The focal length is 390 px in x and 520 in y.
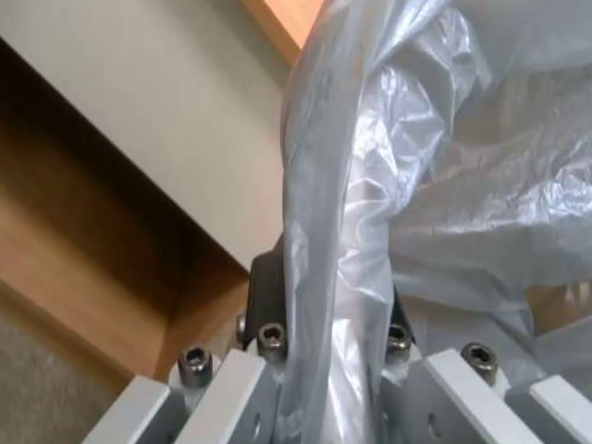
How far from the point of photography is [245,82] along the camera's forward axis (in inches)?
11.46

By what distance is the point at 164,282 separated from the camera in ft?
1.892

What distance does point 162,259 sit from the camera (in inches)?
23.41

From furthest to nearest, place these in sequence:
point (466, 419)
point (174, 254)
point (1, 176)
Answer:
point (174, 254) > point (1, 176) > point (466, 419)

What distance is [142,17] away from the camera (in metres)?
0.269

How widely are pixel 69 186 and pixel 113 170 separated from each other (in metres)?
0.082

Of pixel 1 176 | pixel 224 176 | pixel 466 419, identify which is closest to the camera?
pixel 466 419

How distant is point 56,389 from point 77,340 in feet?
0.212

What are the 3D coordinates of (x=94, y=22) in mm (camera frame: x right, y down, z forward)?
(-146, -108, 270)

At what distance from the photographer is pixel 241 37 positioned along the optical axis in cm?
27.3

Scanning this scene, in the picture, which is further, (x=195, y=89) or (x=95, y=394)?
(x=95, y=394)

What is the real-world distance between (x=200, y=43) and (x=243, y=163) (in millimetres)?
80

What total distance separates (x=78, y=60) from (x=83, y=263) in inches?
10.58

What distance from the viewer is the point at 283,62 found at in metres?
0.280

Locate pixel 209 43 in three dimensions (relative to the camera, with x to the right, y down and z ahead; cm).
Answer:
(-6.4, -9.7, 27.8)

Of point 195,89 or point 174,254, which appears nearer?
point 195,89

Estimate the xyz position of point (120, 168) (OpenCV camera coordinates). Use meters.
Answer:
(-0.283, -0.065, 0.601)

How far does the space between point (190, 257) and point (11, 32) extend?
0.363m

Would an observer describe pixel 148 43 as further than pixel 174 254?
No

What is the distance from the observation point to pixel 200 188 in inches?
13.27

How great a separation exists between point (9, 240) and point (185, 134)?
0.911 feet

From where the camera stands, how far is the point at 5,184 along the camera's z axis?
0.451m

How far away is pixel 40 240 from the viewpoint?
45.4 cm
